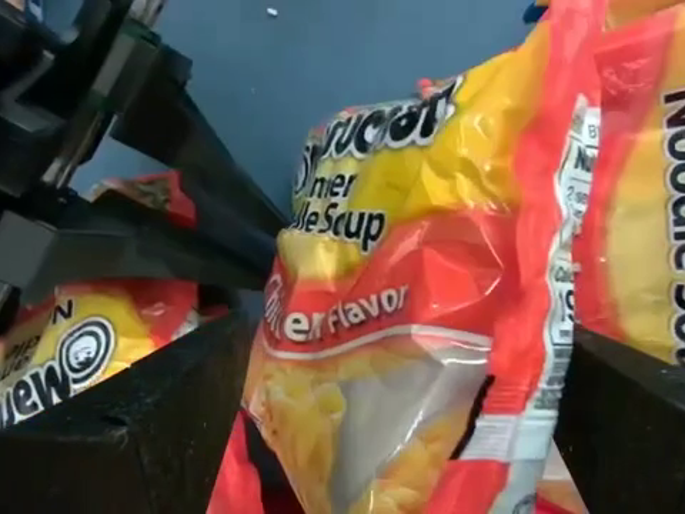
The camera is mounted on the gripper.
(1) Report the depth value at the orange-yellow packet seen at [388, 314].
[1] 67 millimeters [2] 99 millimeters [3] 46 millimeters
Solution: 2
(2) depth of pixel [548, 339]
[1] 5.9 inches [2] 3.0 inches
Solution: 2
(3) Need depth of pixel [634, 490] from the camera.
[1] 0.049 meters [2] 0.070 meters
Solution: 2
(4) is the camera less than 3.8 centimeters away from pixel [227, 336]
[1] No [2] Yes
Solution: 1
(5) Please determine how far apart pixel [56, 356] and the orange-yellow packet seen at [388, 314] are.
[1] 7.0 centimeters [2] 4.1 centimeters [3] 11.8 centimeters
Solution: 3
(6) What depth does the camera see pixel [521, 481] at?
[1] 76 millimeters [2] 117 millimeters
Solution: 1
